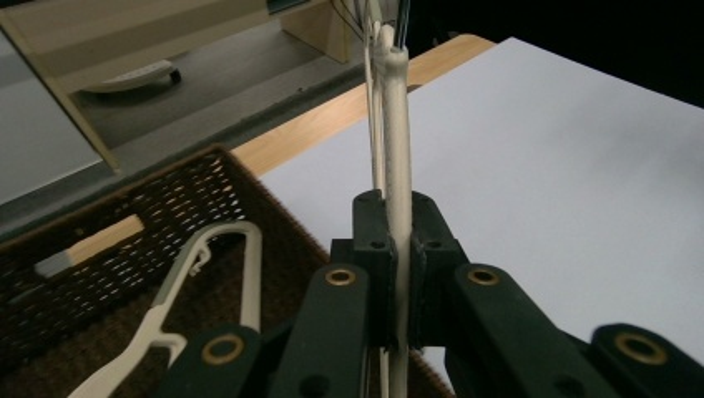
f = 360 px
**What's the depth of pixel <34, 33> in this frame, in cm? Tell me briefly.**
About 102.8cm.

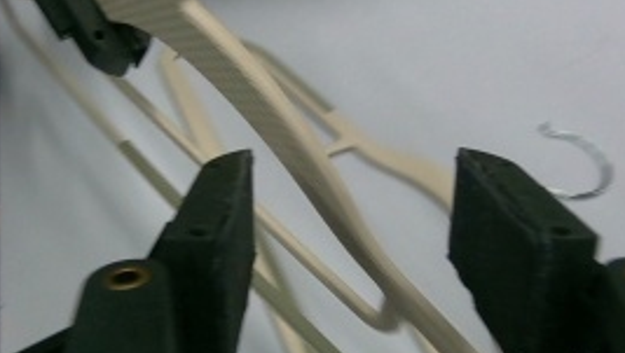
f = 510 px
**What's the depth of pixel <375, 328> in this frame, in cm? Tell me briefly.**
About 21.1cm.

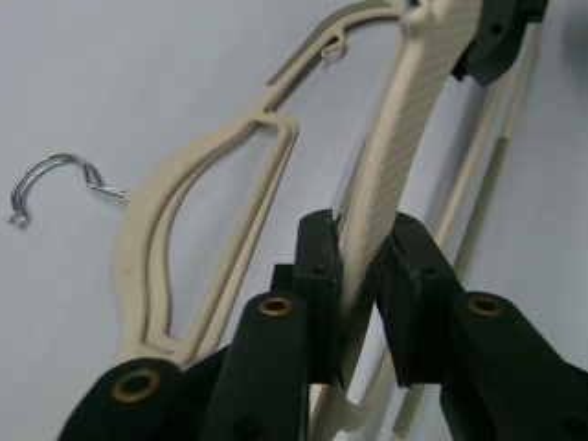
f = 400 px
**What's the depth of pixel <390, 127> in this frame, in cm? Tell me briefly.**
About 7.8cm.

